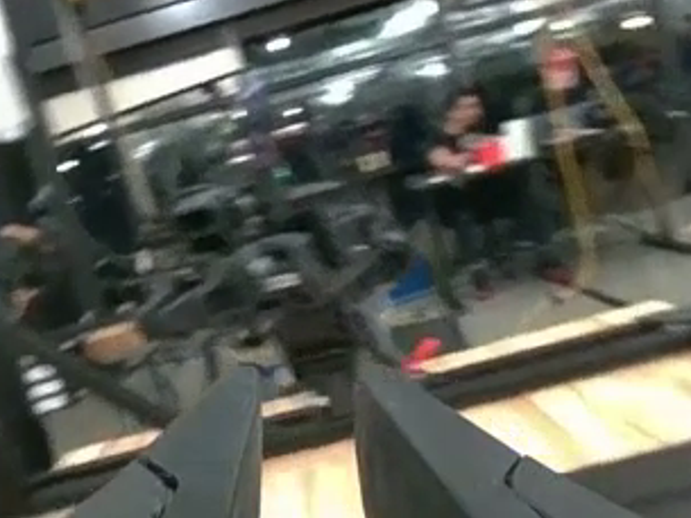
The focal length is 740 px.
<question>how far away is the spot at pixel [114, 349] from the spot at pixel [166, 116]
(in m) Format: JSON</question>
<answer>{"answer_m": 2.90}</answer>
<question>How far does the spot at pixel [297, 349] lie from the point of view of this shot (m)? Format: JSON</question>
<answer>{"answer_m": 0.74}</answer>
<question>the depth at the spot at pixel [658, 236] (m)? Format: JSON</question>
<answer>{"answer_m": 4.64}</answer>
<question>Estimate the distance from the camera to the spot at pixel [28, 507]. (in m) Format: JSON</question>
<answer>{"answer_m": 0.73}</answer>
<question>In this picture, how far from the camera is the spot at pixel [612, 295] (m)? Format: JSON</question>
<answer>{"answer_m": 3.82}</answer>
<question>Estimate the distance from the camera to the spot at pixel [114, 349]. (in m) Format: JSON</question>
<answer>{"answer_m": 1.62}</answer>
